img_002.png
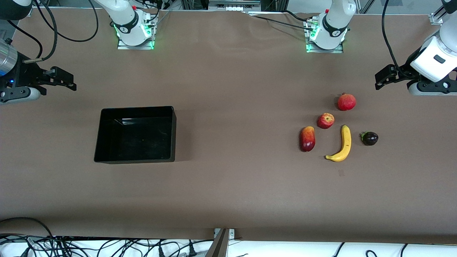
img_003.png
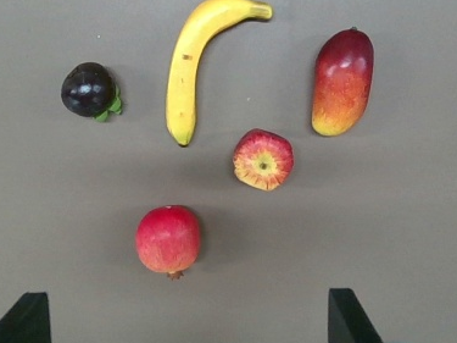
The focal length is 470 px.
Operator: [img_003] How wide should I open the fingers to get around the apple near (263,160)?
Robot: 6.6 cm
